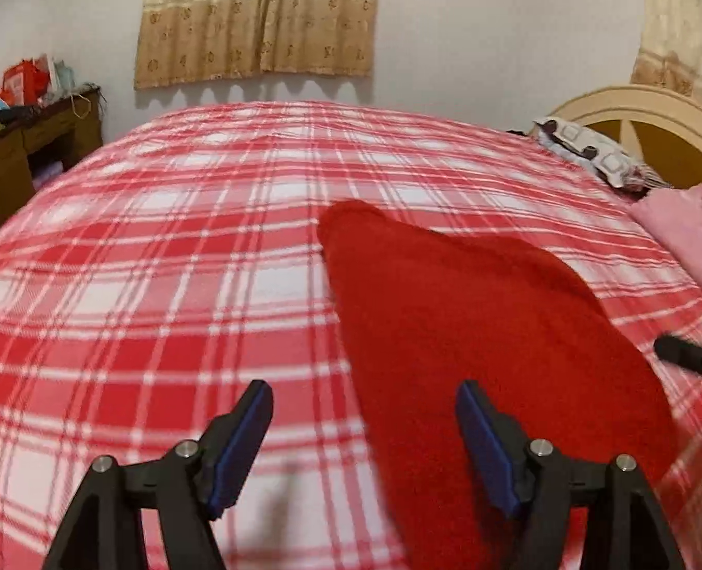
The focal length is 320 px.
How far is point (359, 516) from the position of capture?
0.409 ft

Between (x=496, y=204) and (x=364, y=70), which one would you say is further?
(x=364, y=70)

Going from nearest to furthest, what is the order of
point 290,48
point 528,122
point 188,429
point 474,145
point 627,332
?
point 188,429, point 627,332, point 474,145, point 290,48, point 528,122

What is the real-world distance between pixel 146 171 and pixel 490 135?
1127mm

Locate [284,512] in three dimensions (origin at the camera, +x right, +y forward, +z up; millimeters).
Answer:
(-33, 123, -110)

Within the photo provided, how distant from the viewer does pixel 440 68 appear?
1808mm

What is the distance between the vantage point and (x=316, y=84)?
1815 mm

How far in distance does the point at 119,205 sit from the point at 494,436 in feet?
1.540

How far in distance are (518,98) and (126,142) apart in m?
2.388

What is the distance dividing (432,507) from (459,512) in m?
0.013

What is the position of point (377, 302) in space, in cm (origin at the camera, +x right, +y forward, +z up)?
(1.7, 19.9, -1.1)

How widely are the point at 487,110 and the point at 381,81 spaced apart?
0.866 m

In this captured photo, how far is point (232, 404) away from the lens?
0.168 metres

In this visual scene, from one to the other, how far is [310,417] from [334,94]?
220.1cm

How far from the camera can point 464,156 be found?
2.193ft

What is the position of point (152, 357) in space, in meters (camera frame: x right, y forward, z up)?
(-0.138, 0.184, -0.048)

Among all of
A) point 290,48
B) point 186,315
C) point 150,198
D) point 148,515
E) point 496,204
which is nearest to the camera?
point 148,515

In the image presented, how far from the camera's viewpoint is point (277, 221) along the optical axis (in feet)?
1.088

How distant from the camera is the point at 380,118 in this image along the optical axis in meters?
0.925

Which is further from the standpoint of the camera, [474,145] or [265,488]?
[474,145]

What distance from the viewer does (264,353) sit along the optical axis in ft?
0.656

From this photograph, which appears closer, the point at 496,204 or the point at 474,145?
the point at 496,204

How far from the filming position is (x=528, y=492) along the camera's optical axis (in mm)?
57
